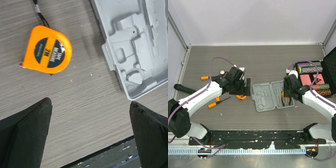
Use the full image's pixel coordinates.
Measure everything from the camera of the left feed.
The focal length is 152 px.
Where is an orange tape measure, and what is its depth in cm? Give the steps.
Location: (47, 49)
Edge pixels: (30, 35), (69, 42)
Size in the image = sqrt((69 - 30)^2 + (42 - 35)^2) = 40 px
Physical size: about 4.9 cm
Depth = focal length * physical size / size in the image = 152 * 4.9 / 40 = 18.6 cm
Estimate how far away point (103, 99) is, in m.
0.28
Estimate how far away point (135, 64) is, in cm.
25.7
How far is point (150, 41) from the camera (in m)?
0.25
